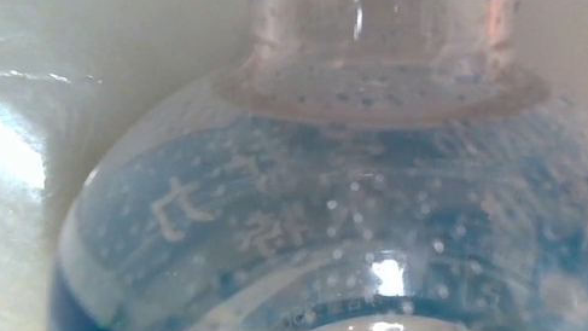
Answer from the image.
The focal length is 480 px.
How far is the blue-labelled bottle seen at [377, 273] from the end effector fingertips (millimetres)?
The distance separating the blue-labelled bottle seen at [377, 273] from the fingertips is 13 millimetres.
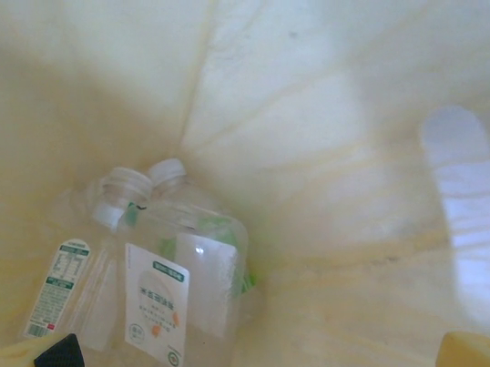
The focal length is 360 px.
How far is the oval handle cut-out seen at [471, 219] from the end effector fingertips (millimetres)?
The distance separating the oval handle cut-out seen at [471, 219] from the fingertips is 107 millimetres.
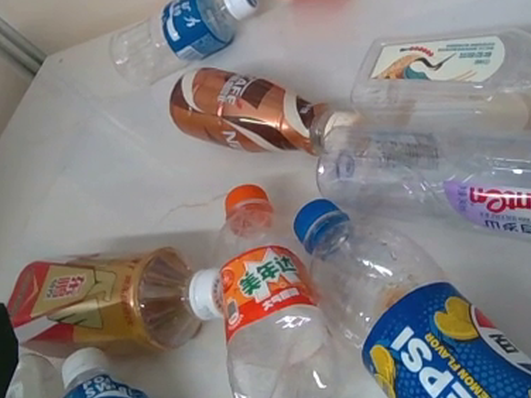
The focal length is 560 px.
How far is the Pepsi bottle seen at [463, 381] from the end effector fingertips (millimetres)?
The distance separating the Pepsi bottle seen at [463, 381] from the fingertips is 151 millimetres.
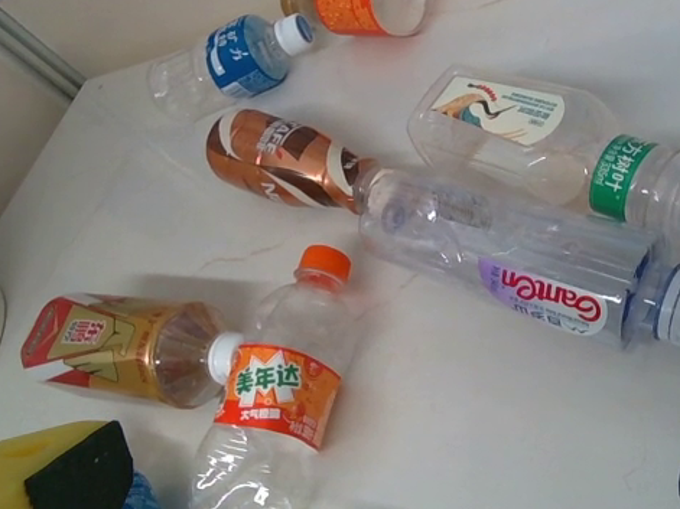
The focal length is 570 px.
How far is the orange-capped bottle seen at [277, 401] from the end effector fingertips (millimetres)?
The distance separating the orange-capped bottle seen at [277, 401] from the fingertips is 195 millimetres.
